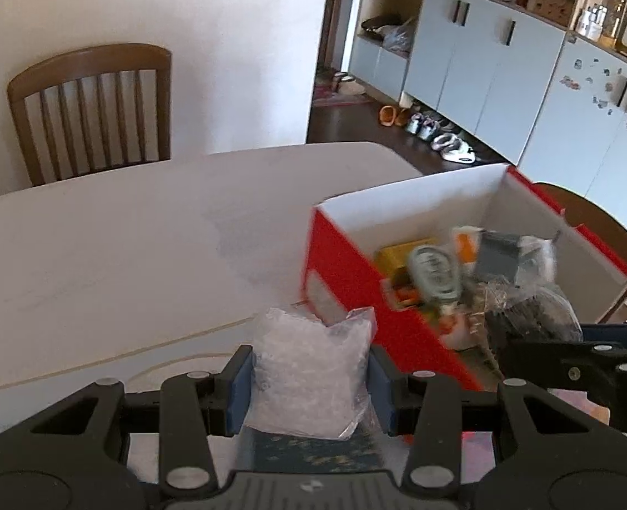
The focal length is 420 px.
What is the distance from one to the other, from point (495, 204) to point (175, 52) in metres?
1.00

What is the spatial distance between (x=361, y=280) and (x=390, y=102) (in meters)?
2.71

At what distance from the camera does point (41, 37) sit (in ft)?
2.67

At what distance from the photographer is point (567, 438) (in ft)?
0.20

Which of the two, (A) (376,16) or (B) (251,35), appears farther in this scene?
(A) (376,16)

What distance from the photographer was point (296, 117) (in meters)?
1.45

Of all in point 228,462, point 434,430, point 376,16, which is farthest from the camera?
point 376,16

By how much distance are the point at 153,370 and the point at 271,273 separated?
6.39 inches

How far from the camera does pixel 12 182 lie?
101.8 cm

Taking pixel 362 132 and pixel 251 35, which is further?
pixel 362 132

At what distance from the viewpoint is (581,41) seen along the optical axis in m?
1.45

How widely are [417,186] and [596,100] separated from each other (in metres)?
1.75

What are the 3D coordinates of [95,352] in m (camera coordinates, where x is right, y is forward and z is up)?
(-0.195, 0.329, -0.087)

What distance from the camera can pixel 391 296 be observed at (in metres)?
0.29

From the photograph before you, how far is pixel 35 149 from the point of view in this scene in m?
0.91

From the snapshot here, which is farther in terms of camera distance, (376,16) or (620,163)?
(376,16)

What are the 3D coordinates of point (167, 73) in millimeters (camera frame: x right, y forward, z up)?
(-389, 991, 485)

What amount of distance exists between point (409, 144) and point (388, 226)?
219.3 centimetres

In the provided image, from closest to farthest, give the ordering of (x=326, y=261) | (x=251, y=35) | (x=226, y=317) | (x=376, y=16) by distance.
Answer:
1. (x=326, y=261)
2. (x=226, y=317)
3. (x=251, y=35)
4. (x=376, y=16)

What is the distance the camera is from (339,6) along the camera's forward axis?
2.77 m

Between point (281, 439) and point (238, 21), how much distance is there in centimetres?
116.9

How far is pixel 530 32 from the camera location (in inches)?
65.84

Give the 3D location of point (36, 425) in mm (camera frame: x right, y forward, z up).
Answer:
(-61, 70, -37)
